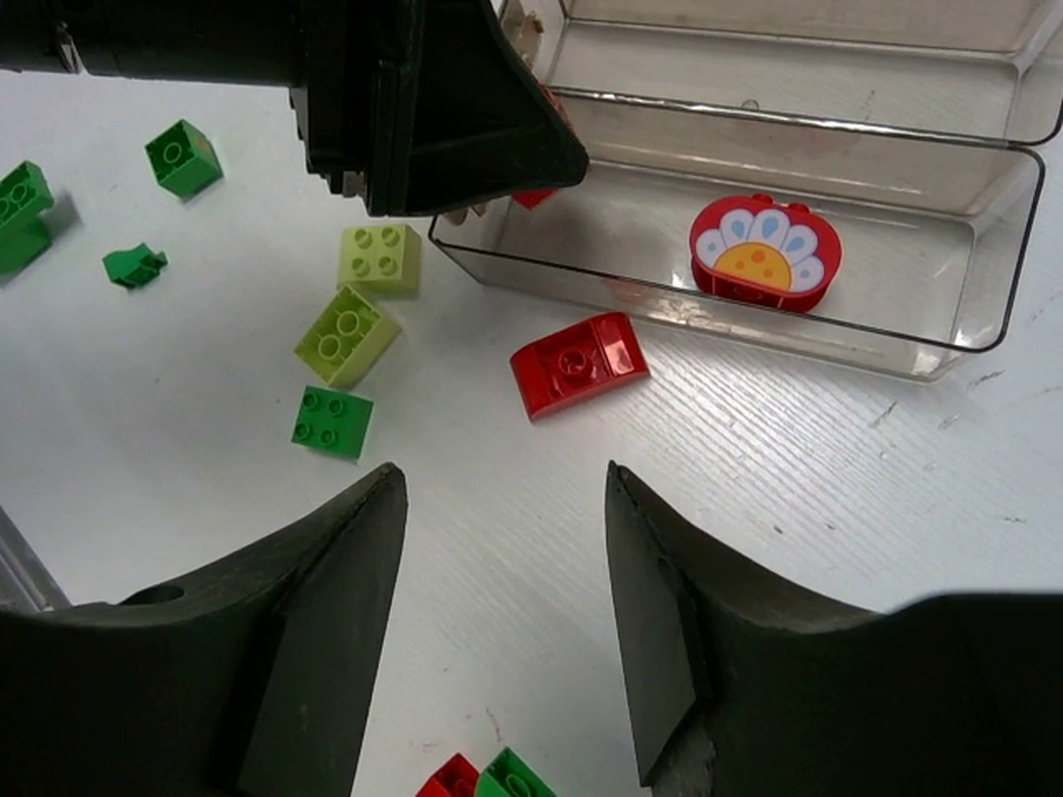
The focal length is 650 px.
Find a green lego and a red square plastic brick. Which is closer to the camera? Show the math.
Green lego: at (183, 156), depth ≈ 39.5 cm
Red square plastic brick: at (592, 357), depth ≈ 31.2 cm
Comparison: 31.2 < 39.5
Closer to the camera: red square plastic brick
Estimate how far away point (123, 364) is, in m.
0.41
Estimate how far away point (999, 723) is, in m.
0.03
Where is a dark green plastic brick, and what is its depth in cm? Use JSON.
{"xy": [515, 772], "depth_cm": 29.9}
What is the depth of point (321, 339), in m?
0.35
